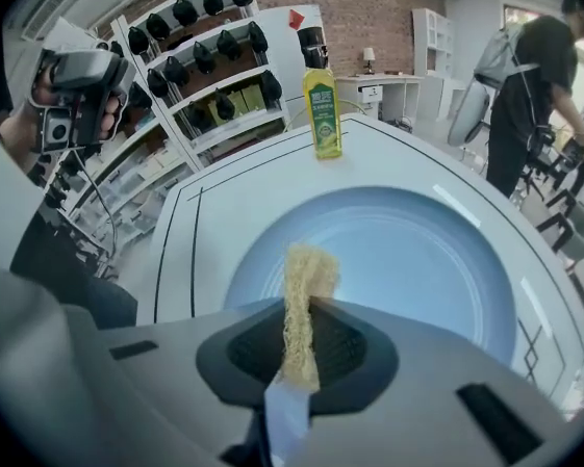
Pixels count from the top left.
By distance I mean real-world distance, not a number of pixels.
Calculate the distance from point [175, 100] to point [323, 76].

~2093 millimeters

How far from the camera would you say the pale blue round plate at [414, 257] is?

~128 millimeters

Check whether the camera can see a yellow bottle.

Yep

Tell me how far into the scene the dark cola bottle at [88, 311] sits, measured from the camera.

There isn't a dark cola bottle in this view.

